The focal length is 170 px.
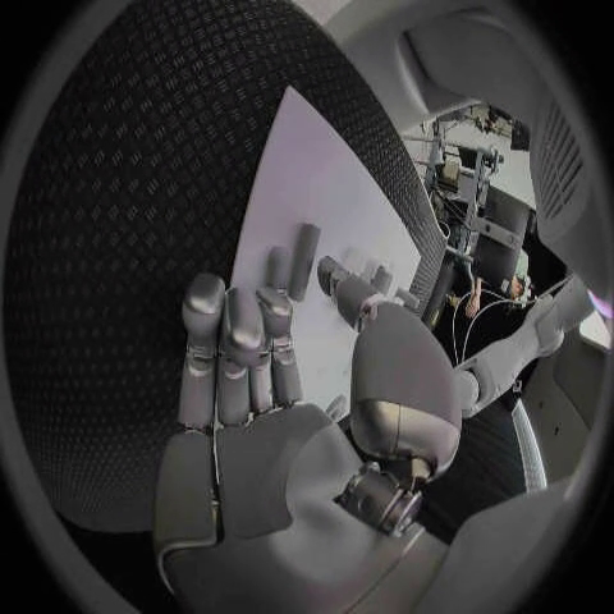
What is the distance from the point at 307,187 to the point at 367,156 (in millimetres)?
84

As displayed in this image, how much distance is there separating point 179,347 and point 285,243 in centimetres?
10.5

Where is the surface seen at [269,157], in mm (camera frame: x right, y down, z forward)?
(-23, -78, 97)

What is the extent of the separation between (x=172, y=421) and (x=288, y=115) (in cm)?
23.3

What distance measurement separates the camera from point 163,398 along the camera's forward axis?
0.371ft

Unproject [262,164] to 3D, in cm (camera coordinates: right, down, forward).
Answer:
(-2.7, -7.3, 9.6)

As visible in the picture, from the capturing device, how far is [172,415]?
0.407 ft

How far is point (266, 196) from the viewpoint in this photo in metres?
0.106

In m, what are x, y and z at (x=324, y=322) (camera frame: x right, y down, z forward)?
(0.023, 0.016, 0.195)

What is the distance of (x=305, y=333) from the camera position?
18.0 centimetres

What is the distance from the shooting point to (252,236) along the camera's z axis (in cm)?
11.1

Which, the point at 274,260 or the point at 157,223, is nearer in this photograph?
the point at 157,223

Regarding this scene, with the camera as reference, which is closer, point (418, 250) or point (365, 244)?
point (365, 244)

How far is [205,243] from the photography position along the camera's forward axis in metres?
0.099

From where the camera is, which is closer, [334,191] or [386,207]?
[334,191]

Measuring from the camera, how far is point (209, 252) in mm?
102

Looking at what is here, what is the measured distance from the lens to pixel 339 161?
12.9 centimetres

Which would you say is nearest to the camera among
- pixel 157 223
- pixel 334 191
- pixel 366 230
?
pixel 157 223

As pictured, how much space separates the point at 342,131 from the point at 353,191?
0.048 m

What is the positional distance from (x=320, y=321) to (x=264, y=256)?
0.306 ft

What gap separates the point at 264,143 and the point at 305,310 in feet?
0.394

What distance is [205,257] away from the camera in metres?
0.102

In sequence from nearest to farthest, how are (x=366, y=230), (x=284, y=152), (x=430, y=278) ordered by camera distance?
(x=284, y=152) < (x=366, y=230) < (x=430, y=278)
